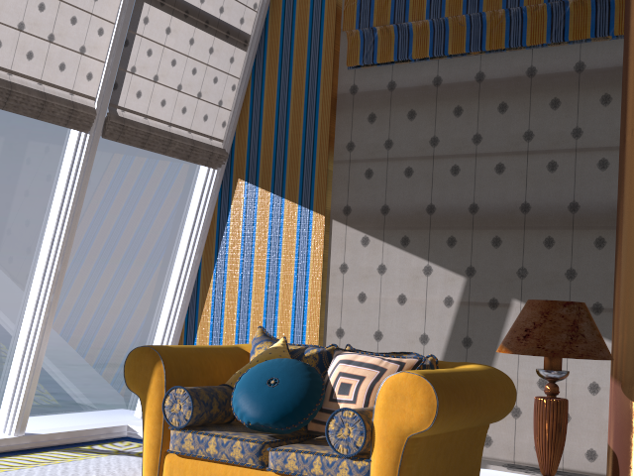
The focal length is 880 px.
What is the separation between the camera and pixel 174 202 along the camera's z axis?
32.2 meters

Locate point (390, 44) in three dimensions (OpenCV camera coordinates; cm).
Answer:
(52, -139, 640)

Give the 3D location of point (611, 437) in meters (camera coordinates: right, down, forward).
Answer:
(1.26, 0.86, 3.81)

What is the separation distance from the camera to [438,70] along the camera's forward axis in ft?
20.5

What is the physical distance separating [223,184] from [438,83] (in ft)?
6.28

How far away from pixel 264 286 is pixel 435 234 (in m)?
1.43

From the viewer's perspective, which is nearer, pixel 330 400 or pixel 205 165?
pixel 330 400

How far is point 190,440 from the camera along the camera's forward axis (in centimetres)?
436

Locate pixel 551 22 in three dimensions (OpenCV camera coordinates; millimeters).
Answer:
(1509, -1391, 5825)

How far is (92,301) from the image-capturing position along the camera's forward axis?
30266mm

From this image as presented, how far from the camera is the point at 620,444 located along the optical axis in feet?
12.3

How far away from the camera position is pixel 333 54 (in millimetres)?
6674

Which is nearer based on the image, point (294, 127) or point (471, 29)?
point (471, 29)

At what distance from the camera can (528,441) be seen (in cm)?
568

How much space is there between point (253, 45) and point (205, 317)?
2200 millimetres

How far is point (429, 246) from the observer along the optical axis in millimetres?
6158

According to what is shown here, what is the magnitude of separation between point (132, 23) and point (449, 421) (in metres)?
3.53

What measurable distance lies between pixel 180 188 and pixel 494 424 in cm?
2746

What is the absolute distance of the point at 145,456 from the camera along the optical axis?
4.53 meters

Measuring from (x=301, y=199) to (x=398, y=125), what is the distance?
3.03 feet

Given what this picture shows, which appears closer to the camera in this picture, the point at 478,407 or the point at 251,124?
the point at 478,407

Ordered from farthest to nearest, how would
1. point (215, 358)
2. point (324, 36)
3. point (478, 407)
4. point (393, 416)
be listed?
point (324, 36) → point (215, 358) → point (478, 407) → point (393, 416)

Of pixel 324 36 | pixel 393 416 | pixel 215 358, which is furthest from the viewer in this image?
pixel 324 36
